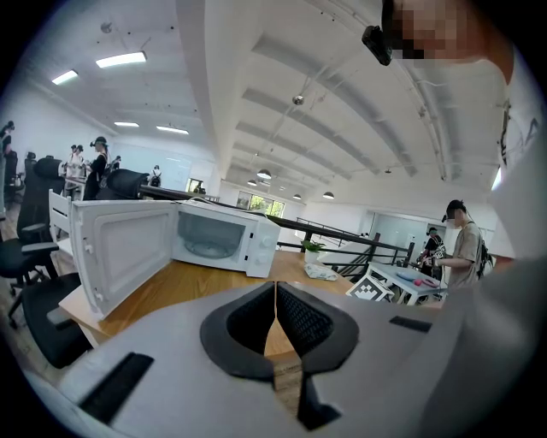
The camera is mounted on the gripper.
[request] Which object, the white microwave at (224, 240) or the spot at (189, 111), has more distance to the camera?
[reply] spot at (189, 111)
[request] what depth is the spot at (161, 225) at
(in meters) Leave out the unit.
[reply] 0.359
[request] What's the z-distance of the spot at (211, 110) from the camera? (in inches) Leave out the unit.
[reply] 52.9
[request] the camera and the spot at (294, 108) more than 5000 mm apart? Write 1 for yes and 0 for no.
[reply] 0
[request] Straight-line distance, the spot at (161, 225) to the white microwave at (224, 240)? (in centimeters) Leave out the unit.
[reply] 32.6
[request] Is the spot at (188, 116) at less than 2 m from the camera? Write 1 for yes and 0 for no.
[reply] 0
